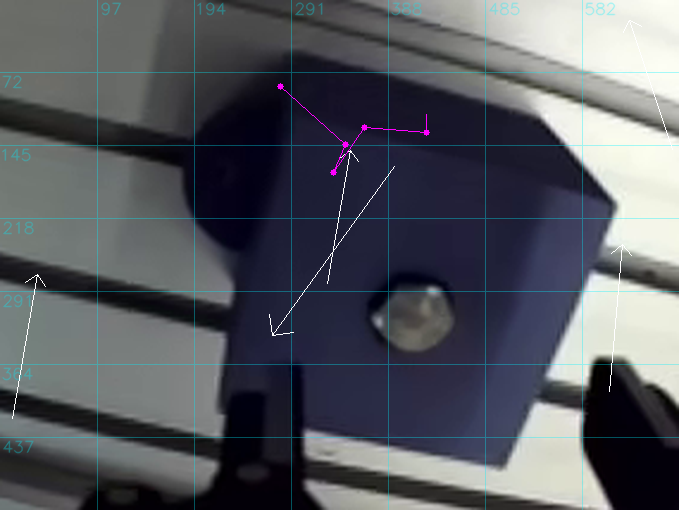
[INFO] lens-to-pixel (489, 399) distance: 22 cm
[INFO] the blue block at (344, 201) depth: 19 cm
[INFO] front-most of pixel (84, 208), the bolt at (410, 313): the bolt at (410, 313)
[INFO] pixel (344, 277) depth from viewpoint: 20 cm
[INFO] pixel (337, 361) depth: 21 cm
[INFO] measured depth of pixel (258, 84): 25 cm
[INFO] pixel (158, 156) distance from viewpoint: 26 cm
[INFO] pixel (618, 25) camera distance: 25 cm
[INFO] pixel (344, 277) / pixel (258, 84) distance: 8 cm
